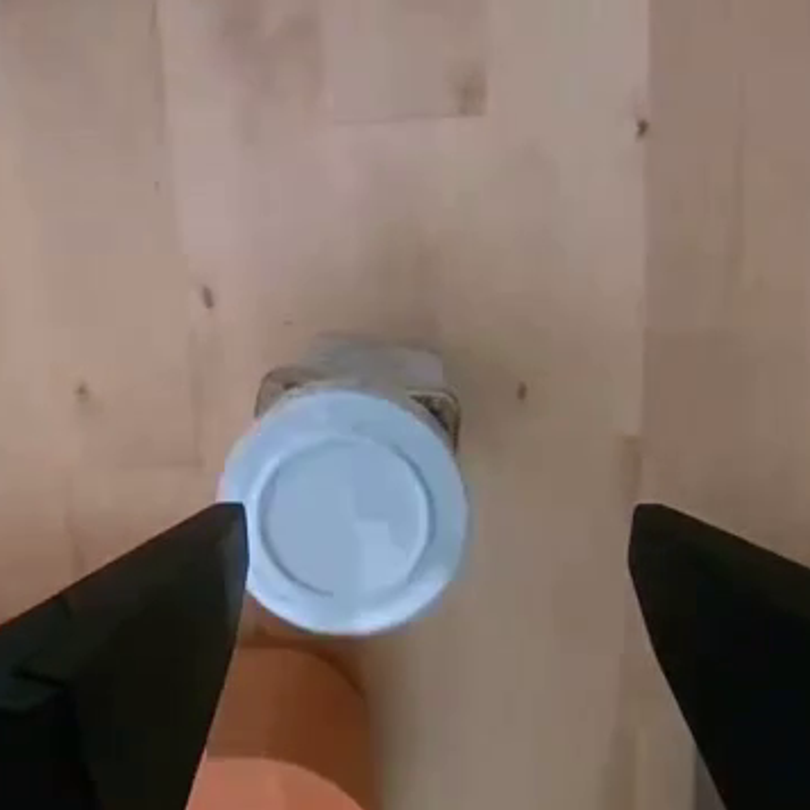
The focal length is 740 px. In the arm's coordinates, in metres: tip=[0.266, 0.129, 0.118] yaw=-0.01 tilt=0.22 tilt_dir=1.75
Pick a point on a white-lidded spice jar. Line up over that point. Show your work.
White-lidded spice jar: at (341, 504)
Going straight down, the gripper lands at: (439, 511)
Offset right in the picture: about -0.017 m
Offset up in the picture: about 0.001 m
Picture right, in the arm's axes = (cos(yaw), sin(yaw)) = (cos(-0.01), sin(-0.01)) = (1.000, -0.010)
Picture up, in the arm's axes = (-sin(yaw), cos(yaw)) = (0.010, 1.000)
Move = offset right * picture right + offset up * picture up = -0.017 * (1.000, -0.010) + 0.001 * (0.010, 1.000) = (-0.017, 0.001) m
Goal = tip + move = (0.266, 0.129) + (-0.017, 0.001) = (0.249, 0.130) m
Distance to move = sqrt((-0.017)^2 + 0.001^2) = 0.017 m
Already lined up (within 0.02 m)? 0.017 < 0.02, so yes
